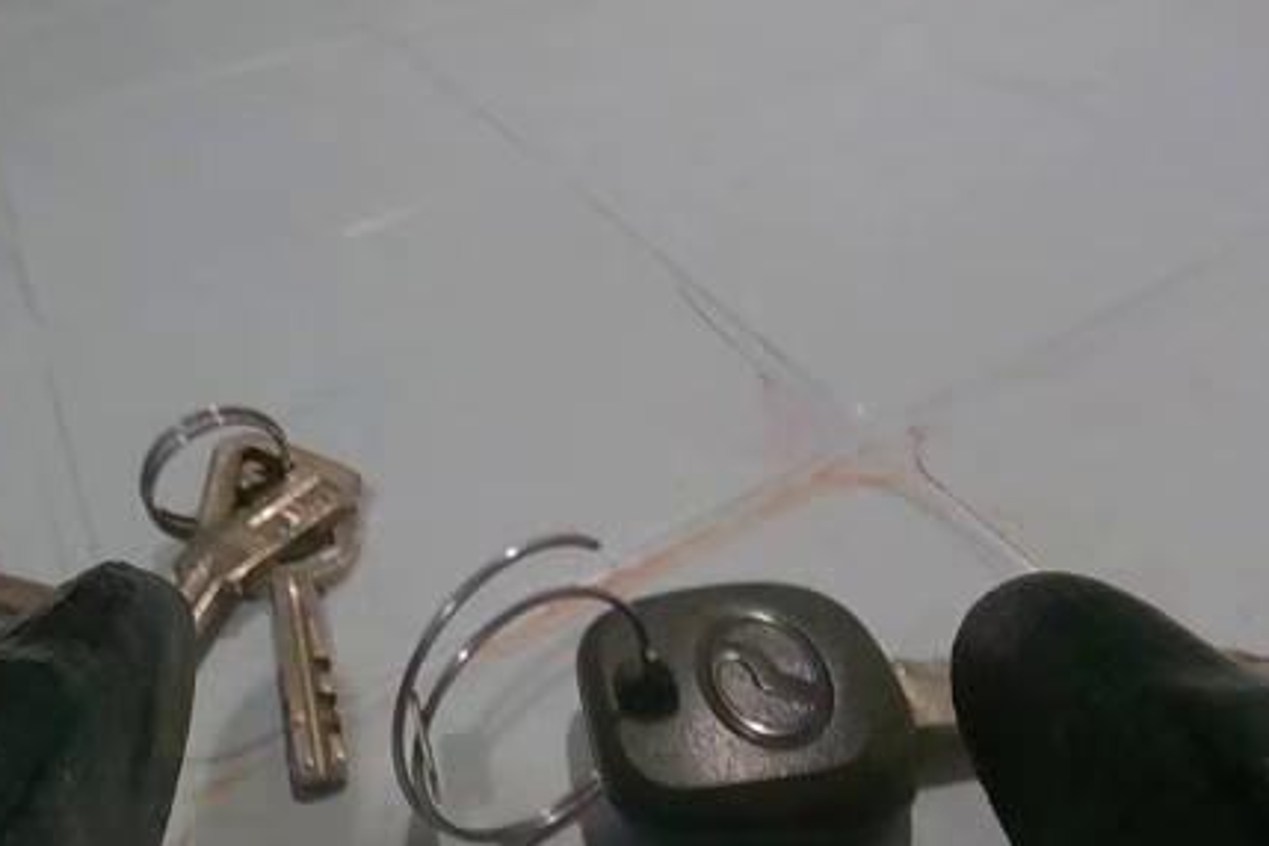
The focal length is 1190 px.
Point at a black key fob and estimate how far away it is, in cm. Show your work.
Pixel: (779, 738)
Endpoints: (584, 712), (909, 712)
Span in pixels = 909 - 584 = 325 px
Physical span ≈ 3.1 cm
Depth = focal length * physical span / span in pixels = 1190 * 3.1 / 325 = 11.4 cm
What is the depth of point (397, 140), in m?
0.263
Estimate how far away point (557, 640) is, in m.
0.137
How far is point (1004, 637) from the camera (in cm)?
9.8
